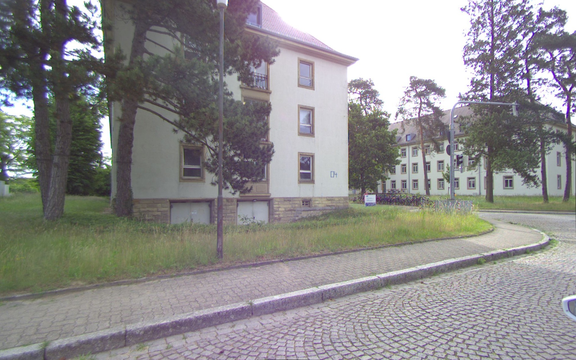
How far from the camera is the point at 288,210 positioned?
21.5 m

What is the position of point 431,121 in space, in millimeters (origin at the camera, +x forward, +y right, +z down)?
(48884, 23357, -9667)

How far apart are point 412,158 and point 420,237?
203 feet

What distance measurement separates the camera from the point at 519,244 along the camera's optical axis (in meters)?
8.02

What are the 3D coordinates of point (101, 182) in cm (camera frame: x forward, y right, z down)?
(7340, -4687, -1)

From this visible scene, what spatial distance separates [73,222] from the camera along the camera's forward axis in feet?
33.7

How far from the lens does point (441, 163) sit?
5908 cm

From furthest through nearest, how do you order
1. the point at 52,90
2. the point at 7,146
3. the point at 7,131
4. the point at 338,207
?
1. the point at 7,146
2. the point at 7,131
3. the point at 338,207
4. the point at 52,90

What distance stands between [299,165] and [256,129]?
15205 millimetres

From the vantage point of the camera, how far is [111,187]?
15.9 m

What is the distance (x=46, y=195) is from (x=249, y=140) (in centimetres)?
761

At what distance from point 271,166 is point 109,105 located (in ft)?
44.5

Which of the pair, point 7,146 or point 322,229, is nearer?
point 322,229

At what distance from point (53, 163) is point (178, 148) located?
7365 mm

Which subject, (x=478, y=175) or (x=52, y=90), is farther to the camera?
(x=478, y=175)

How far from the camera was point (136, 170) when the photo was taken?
16.5 meters

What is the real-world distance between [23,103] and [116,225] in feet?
12.6

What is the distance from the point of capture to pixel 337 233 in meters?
8.17

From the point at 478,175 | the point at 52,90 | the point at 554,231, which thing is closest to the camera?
the point at 52,90

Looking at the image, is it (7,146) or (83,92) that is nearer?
(83,92)

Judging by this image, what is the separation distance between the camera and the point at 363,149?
40409mm

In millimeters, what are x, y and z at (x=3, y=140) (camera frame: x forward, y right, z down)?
(62193, -60290, -8435)

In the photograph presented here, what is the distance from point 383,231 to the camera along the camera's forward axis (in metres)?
8.65
